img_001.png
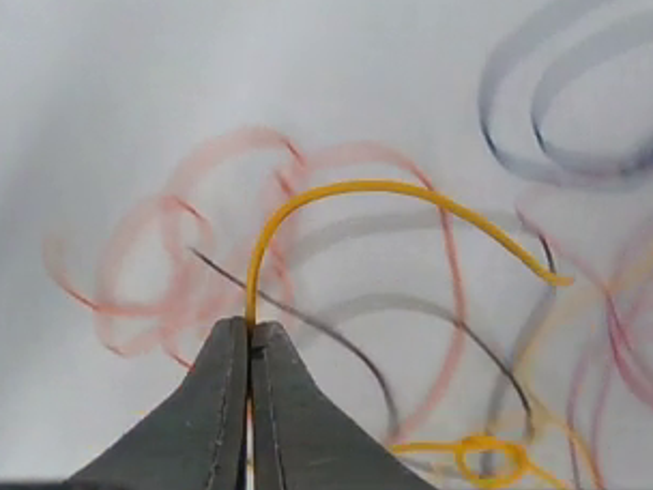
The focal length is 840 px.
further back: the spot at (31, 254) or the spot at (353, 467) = the spot at (31, 254)
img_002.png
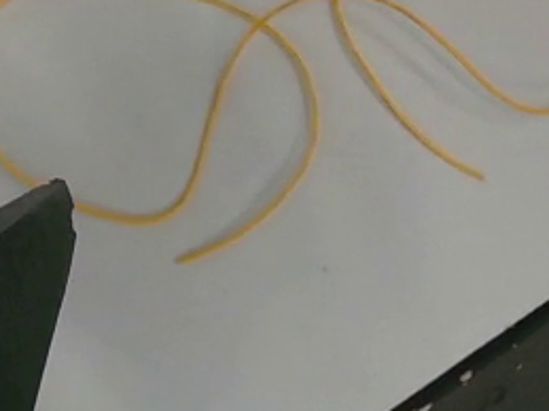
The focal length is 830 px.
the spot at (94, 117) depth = 0.306 m
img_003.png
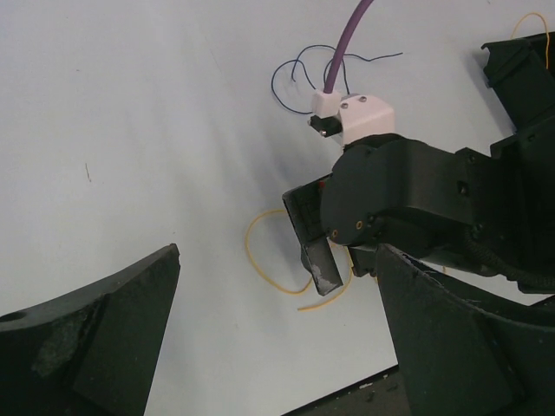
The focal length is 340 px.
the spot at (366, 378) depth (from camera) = 0.359 m
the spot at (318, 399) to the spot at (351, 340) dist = 0.070 m
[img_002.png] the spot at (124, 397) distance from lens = 0.313 m
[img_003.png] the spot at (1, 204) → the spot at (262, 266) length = 0.287 m
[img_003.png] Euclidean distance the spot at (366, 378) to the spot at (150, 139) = 0.367 m
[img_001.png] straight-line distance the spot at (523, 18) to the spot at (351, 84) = 0.091 m
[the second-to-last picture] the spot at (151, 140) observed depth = 0.308 m
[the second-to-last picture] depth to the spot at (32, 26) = 0.303 m
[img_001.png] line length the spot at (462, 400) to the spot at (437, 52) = 0.175 m
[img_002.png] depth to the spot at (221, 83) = 0.307 m
